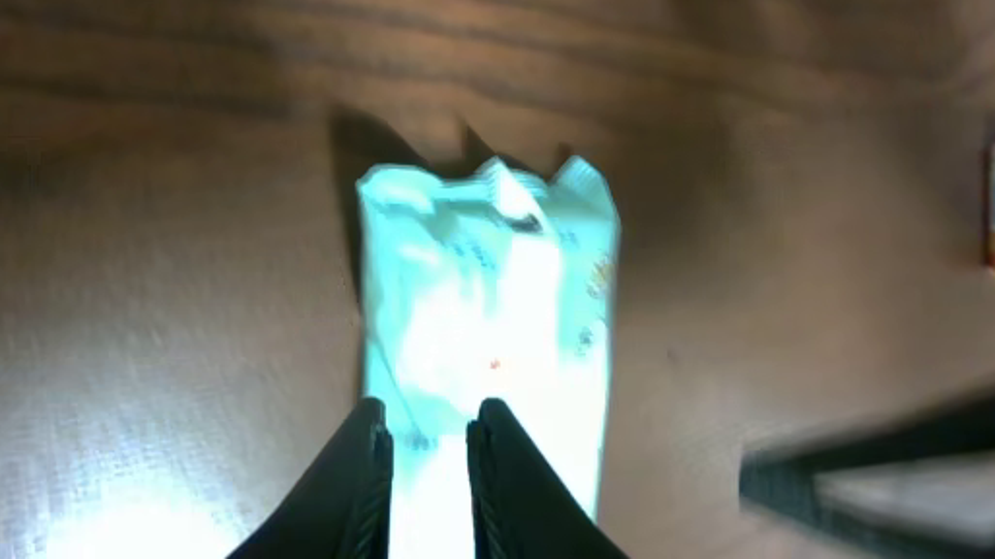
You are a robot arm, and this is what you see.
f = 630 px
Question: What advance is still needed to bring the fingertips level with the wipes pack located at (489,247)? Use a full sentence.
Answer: The forward offset of the wipes pack located at (489,247) from the gripper's fingertips along the approach axis is 62 mm.

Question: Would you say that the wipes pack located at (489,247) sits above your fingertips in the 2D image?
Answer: Yes.

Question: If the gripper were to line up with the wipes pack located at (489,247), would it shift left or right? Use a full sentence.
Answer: To reach the wipes pack located at (489,247), the hand has to go right.

